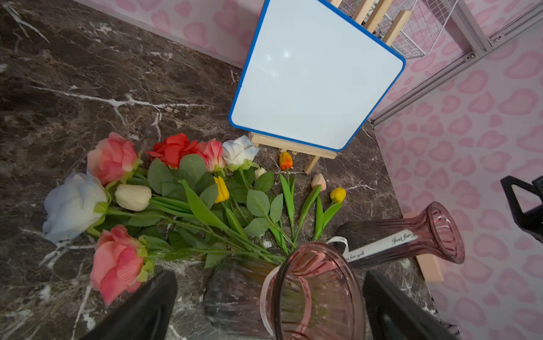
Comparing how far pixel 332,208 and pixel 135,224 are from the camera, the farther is pixel 332,208.
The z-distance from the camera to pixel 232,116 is 34.6 cm.
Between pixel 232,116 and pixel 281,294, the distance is 27.3 cm.
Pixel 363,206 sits 61.2 cm from the camera.
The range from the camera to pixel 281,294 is 15.2 cm.
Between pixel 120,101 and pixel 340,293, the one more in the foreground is pixel 340,293.
